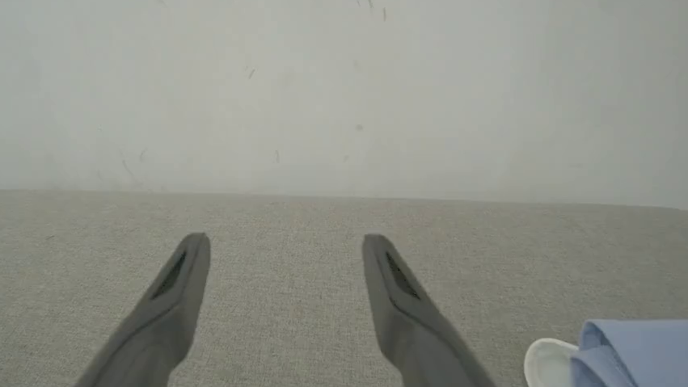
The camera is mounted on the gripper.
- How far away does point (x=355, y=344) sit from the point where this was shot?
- 277 millimeters
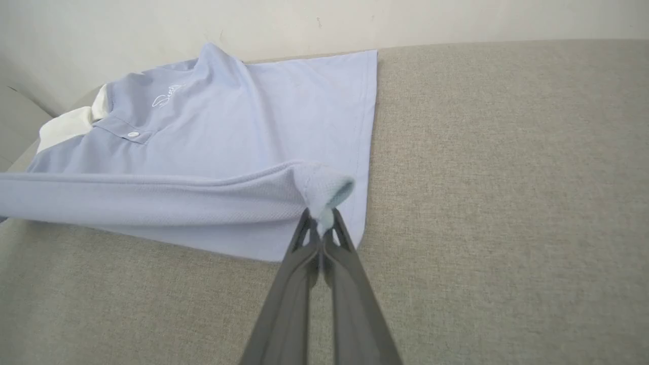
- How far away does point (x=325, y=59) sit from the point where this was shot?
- 358 millimeters
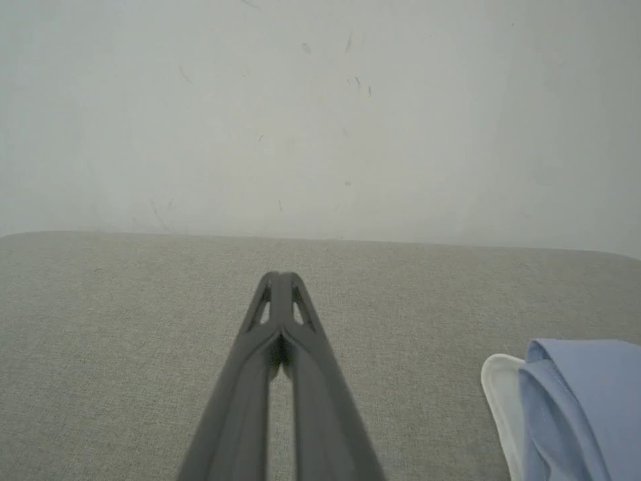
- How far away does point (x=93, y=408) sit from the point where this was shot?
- 235 millimeters
